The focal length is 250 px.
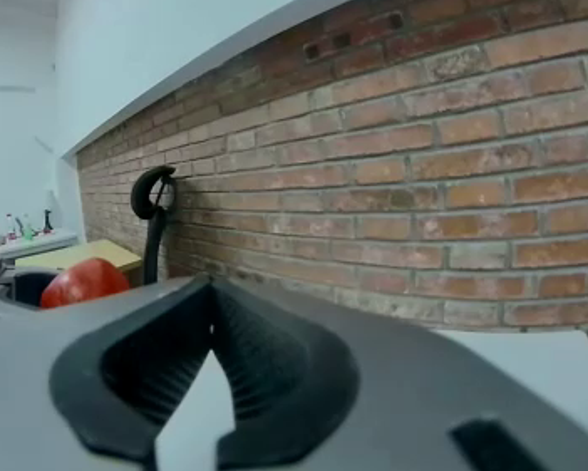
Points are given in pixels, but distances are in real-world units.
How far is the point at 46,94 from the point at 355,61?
8.118 ft

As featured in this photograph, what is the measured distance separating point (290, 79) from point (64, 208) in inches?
84.92

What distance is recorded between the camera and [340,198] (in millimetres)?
563

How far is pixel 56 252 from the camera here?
1.08m

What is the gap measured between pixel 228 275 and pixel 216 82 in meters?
0.60

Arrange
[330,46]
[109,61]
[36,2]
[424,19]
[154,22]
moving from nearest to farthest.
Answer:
1. [424,19]
2. [330,46]
3. [154,22]
4. [109,61]
5. [36,2]

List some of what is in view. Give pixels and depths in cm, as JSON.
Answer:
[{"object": "apple", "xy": [89, 280], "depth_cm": 16.4}]

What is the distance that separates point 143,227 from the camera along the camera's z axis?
1.05 metres

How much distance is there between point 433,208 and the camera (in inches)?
18.83

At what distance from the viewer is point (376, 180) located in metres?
0.52

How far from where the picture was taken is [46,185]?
4.659 feet

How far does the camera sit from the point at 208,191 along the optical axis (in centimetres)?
76.2

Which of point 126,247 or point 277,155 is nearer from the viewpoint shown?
point 277,155

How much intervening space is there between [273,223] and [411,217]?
32.6cm

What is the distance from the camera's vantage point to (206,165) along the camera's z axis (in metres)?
0.74

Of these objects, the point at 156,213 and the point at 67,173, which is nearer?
the point at 156,213

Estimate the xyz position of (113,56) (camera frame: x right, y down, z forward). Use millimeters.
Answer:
(-705, -691, 660)

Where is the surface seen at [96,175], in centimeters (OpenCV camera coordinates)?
(-128.4, -33.0, 130.4)
